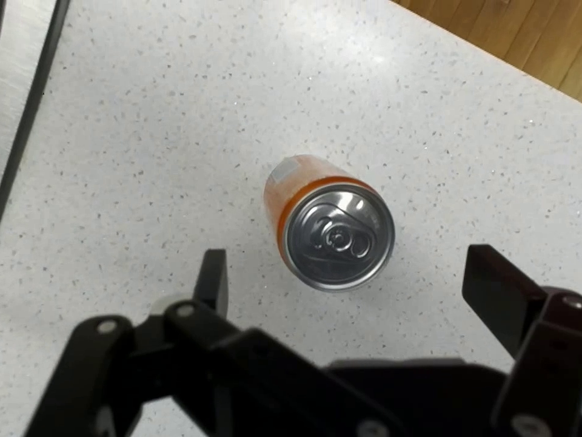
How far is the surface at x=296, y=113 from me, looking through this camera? About 30.0 cm.
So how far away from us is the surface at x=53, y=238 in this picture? About 29.5 cm.
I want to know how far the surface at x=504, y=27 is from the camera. About 112.7 cm.
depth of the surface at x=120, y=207 About 29.7 cm.
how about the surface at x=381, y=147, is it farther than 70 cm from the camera No.
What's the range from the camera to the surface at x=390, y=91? About 30.5 cm.
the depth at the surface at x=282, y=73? About 29.2 cm.
